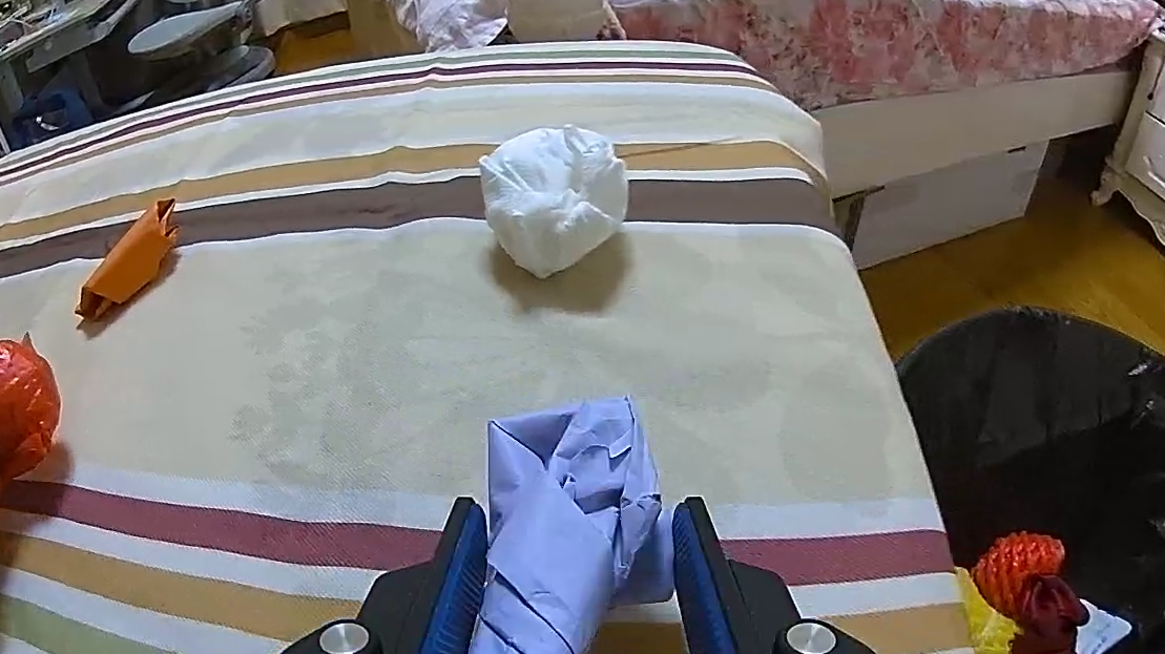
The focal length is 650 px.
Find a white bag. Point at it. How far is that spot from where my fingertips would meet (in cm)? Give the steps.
Where the fingertips would meet: pixel (587, 536), depth ≈ 12.9 cm
White bag: pixel (554, 198), depth ≈ 19.1 cm
Forward = object depth - fingertip depth = 19.1 - 12.9 = 6.2 cm
Right of the fingertips ≈ -0.9 cm
Down from the fingertips ≈ -8.4 cm
Distance = sqrt(forward^2 + right^2 + down^2) = sqrt(6.2^2 + (-0.9)^2 + (-8.4)^2) = 10.5 cm
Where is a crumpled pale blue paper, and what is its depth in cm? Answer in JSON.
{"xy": [565, 520], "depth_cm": 10.7}
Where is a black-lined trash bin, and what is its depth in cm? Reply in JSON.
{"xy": [1105, 520], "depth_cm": 28.6}
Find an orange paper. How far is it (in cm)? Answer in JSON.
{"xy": [127, 264], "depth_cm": 20.9}
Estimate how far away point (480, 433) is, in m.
0.17
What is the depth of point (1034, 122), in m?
1.04
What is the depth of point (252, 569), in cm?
13.8
